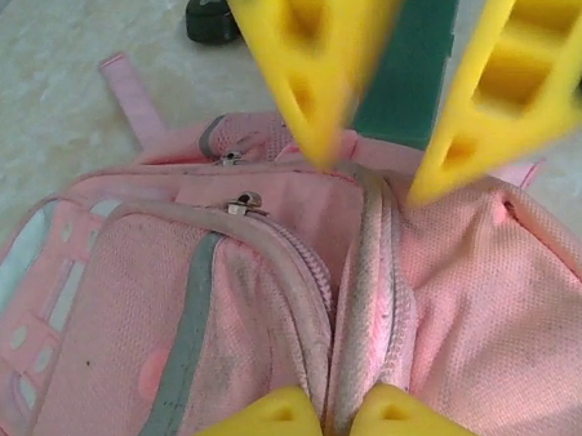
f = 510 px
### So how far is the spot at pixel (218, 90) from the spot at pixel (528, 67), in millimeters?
396 mm

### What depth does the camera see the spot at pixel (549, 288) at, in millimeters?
102 mm

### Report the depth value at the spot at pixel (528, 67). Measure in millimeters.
86 mm

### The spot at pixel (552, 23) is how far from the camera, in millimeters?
84 mm

